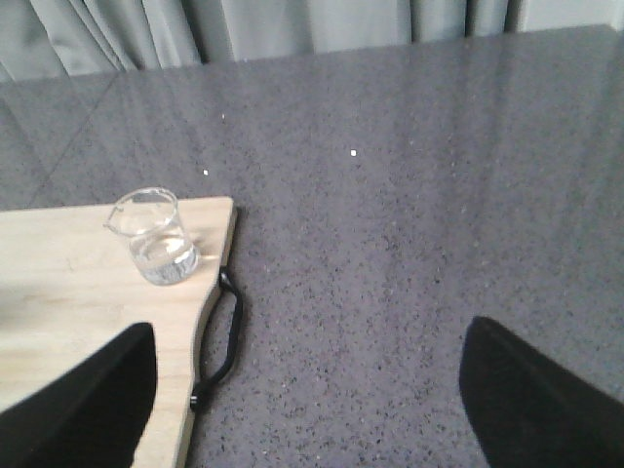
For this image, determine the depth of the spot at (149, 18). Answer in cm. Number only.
65.3
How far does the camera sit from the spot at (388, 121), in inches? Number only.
20.6
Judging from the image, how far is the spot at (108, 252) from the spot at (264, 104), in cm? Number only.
27.0
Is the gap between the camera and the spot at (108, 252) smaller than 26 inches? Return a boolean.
true
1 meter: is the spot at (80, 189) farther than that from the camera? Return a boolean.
false
